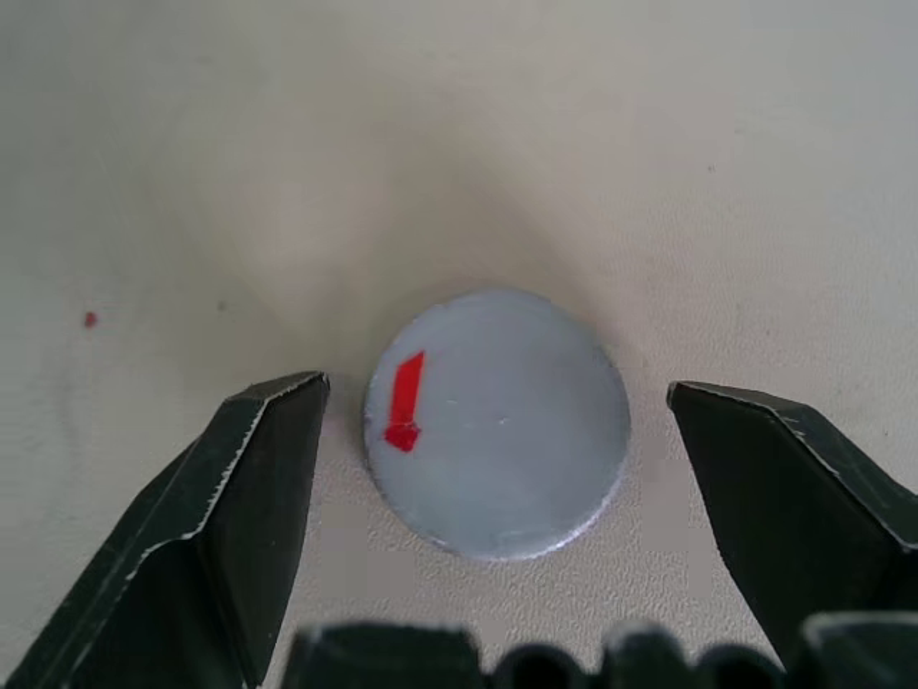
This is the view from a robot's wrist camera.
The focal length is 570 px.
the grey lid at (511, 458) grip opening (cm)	4.8
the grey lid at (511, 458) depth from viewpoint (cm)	9.9
